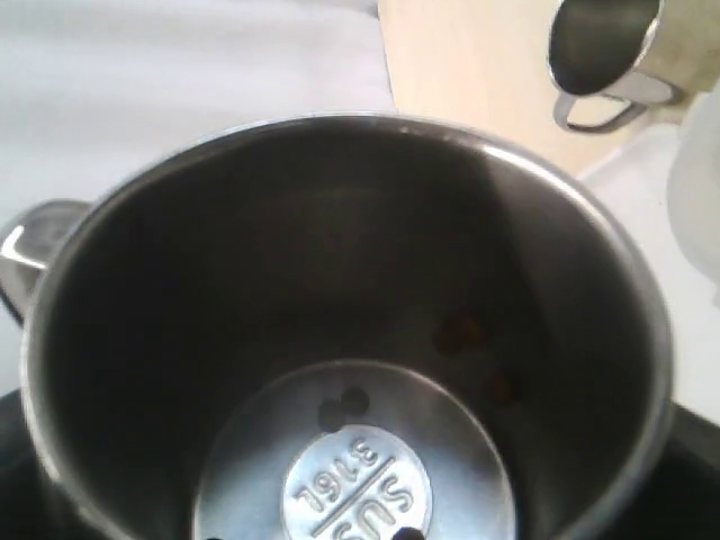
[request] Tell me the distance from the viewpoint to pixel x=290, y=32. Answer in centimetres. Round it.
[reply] Pixel x=290, y=32 sits about 70 cm away.
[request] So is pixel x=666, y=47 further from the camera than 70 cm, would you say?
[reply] No.
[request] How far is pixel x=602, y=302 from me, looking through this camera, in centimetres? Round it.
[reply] It's about 8 cm away.
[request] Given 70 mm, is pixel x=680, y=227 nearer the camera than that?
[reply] No.
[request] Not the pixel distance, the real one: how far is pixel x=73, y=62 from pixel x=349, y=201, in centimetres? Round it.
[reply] Roughly 58 cm in a straight line.
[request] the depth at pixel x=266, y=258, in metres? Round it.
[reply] That's 0.11 m.
